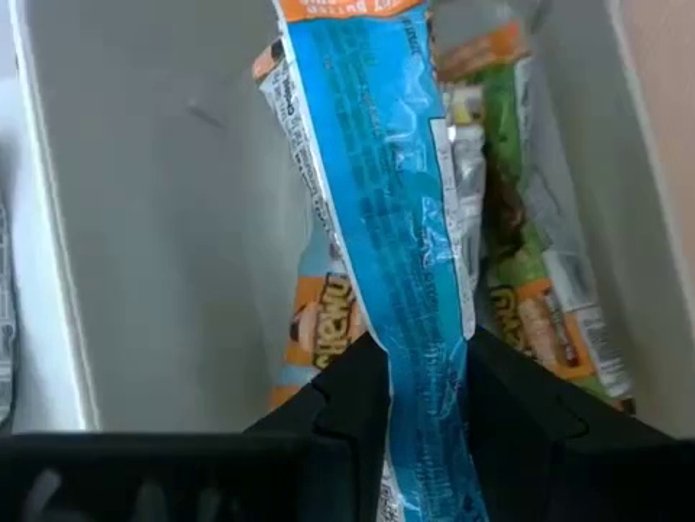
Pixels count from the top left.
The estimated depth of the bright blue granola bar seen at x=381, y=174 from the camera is 8.9 cm.
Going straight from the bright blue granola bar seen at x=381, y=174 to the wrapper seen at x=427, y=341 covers 3.2 cm.
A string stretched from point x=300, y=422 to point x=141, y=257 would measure 8.7 cm.
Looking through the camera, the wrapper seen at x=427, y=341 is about 8.7 cm away.
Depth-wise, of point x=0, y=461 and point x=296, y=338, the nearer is point x=0, y=461.
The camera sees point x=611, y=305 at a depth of 13.8 cm.
